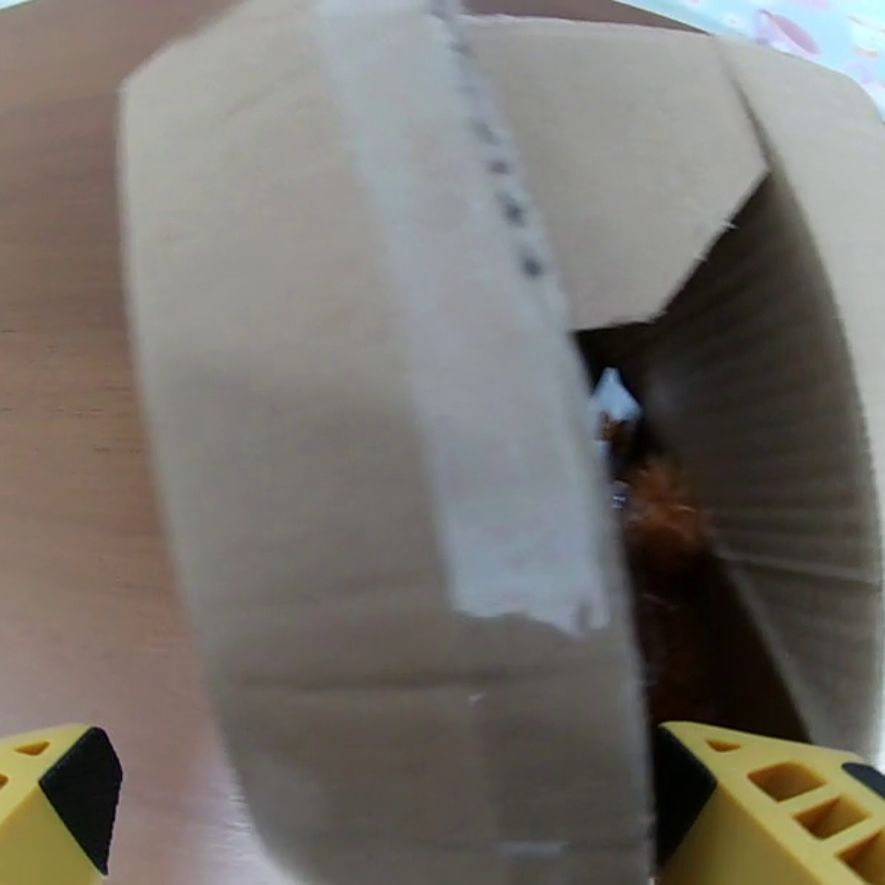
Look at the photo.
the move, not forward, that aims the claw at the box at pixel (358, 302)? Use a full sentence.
The planar move that aligns the end effector with the box at pixel (358, 302) is 5 mm to the left and 67 mm up.
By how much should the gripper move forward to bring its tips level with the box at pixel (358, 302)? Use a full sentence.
Only counting the approach direction, the box at pixel (358, 302) is forward of the fingertip plane by 20 mm.
